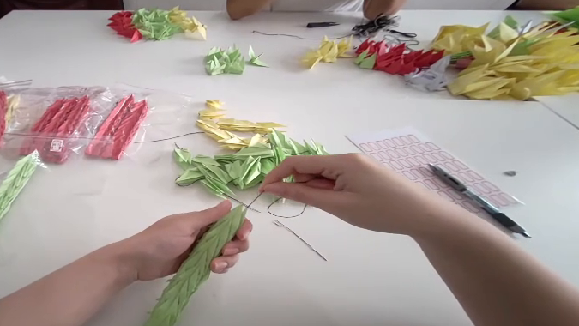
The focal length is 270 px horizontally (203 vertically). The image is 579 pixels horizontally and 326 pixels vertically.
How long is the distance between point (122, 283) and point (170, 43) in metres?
0.733

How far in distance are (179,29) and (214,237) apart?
77.9 cm

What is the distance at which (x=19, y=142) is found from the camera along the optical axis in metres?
0.283

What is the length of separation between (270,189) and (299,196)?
25mm

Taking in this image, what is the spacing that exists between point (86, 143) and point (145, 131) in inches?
3.76

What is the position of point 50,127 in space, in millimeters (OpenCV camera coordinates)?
(-345, -79, 318)

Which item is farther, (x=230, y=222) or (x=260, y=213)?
(x=260, y=213)

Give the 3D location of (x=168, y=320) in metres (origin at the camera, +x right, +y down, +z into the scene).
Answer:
(-0.097, 0.184, 0.209)

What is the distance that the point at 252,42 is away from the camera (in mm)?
726

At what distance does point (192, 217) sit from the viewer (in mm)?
218

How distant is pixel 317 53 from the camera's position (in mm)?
701

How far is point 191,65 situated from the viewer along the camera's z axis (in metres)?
0.600

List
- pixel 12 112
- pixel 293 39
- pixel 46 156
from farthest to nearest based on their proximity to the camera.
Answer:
pixel 293 39
pixel 12 112
pixel 46 156

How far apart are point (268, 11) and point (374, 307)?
1040 mm

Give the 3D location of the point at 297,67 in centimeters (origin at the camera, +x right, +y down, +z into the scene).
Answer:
(1.0, -27.3, 66.3)

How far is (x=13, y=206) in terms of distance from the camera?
0.770 feet

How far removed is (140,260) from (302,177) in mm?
166

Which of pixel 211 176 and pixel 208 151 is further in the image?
pixel 208 151

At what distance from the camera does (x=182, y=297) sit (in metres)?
0.217

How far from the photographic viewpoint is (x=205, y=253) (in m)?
0.231

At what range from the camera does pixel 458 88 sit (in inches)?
27.81

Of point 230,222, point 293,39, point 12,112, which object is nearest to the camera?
point 230,222

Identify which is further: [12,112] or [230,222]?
[12,112]
